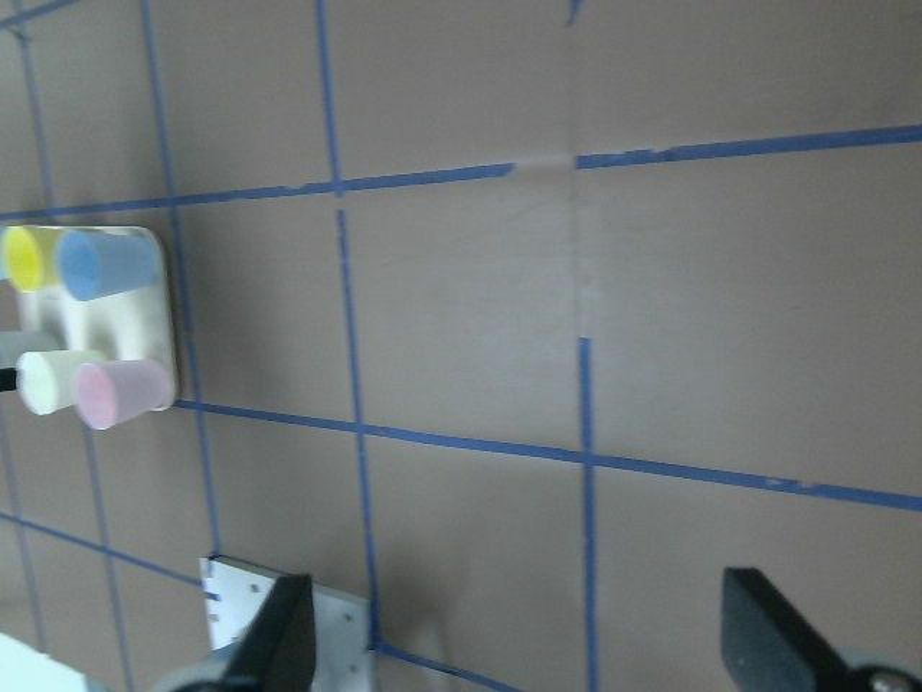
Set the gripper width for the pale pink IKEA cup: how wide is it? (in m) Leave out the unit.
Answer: 0.067
